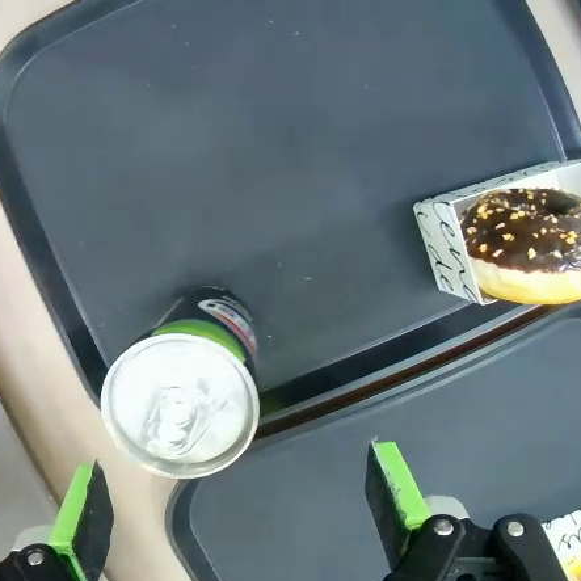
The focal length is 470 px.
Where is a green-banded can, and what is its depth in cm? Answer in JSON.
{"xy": [179, 392], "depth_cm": 15.4}
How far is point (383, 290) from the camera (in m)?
0.257
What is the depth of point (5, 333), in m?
0.275
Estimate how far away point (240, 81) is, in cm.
23.2
